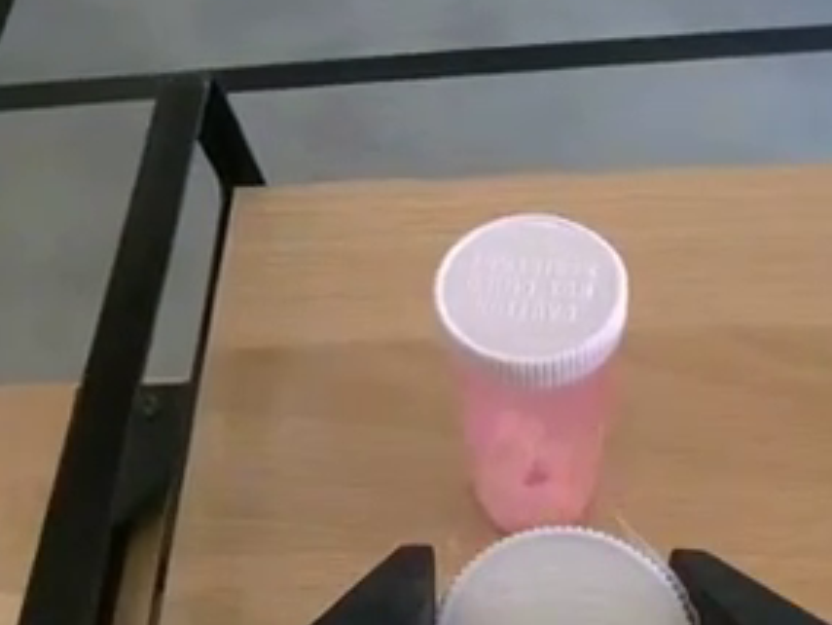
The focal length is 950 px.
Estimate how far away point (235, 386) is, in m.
0.203
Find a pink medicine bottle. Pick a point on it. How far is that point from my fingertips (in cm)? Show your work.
Where the fingertips would meet: pixel (560, 605), depth ≈ 11.0 cm
Pink medicine bottle: pixel (532, 273), depth ≈ 13.5 cm
Ahead = object depth − fingertip depth = 13.5 − 11.0 = 2.5 cm
Right of the fingertips ≈ -0.2 cm
Down from the fingertips ≈ -4.3 cm
Distance = √(ahead² + right² + down²) = √(2.5² + (-0.2)² + (-4.3)²) = 5.0 cm
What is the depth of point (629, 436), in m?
0.190
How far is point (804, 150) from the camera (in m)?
1.532
